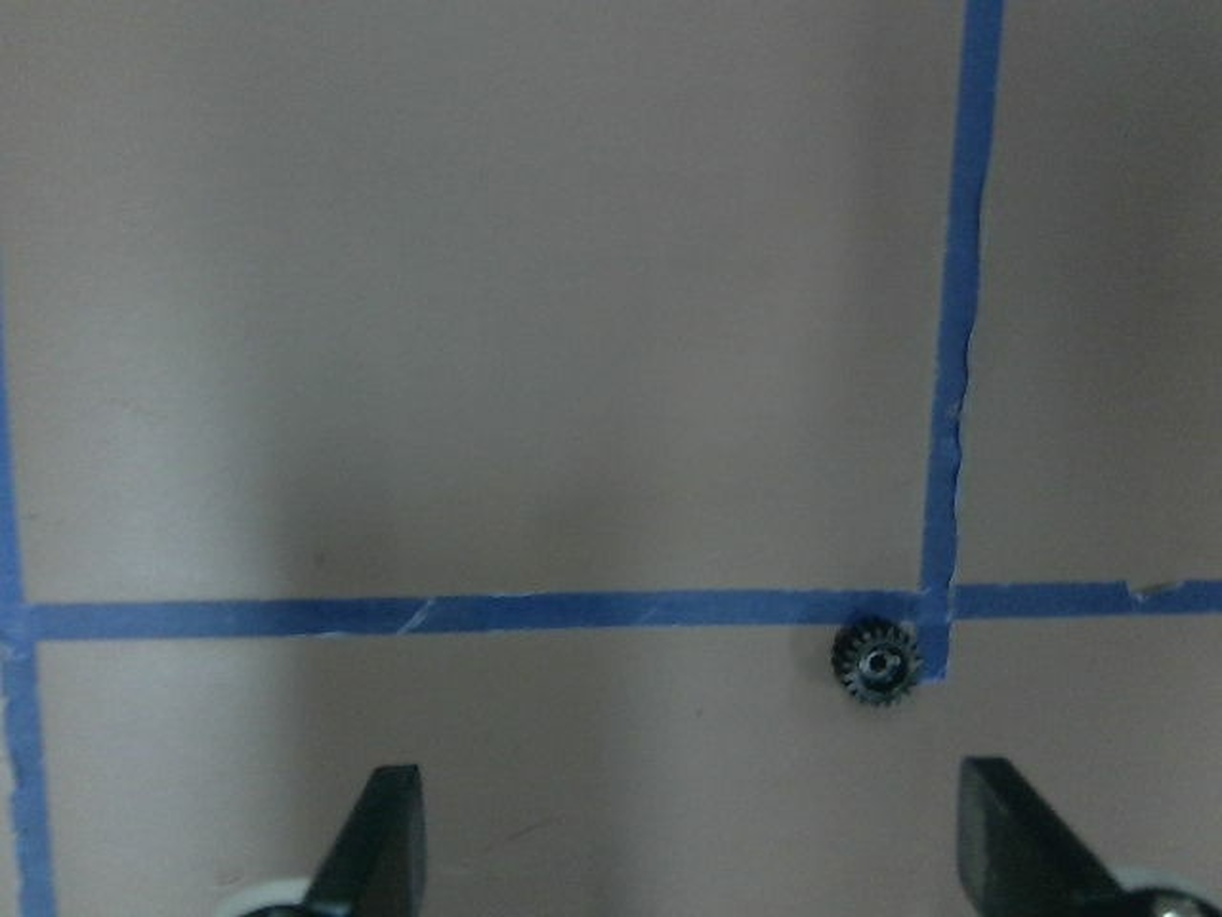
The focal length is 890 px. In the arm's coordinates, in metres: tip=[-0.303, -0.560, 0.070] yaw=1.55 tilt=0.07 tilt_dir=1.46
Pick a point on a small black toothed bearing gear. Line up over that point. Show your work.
Small black toothed bearing gear: at (875, 654)
Where the gripper would land: (643, 640)
Offset right in the image ≈ 0.062 m
Offset up in the image ≈ -0.005 m
Image right, in the arm's axes = (cos(yaw), sin(yaw)) = (cos(1.55), sin(1.55)) = (0.021, 1.000)
Image up, in the arm's axes = (-sin(yaw), cos(yaw)) = (-1.000, 0.021)
Move = offset right * image right + offset up * image up = 0.062 * (0.021, 1.000) + (-0.005) * (-1.000, 0.021) = (0.006, 0.062) m
New position = tip + move = (-0.303, -0.560) + (0.006, 0.062) = (-0.297, -0.498) m
Length of the move = sqrt(0.006^2 + 0.062^2) = 0.062 m
Lined up before moving (within 0.02 m)? 0.062 >= 0.02, so no
